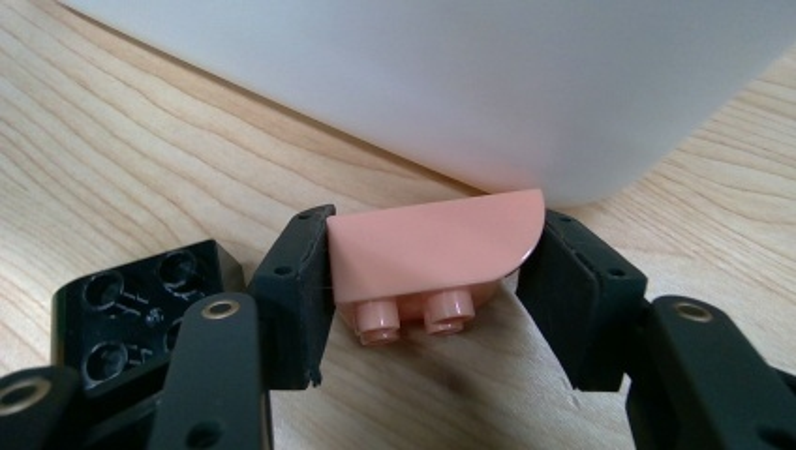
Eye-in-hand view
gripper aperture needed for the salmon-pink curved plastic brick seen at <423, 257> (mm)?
The salmon-pink curved plastic brick seen at <423, 257>: about 27 mm.
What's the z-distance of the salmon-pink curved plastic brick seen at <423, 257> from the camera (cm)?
Around 8.1 cm.
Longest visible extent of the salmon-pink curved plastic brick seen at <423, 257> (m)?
Around 0.038 m long.
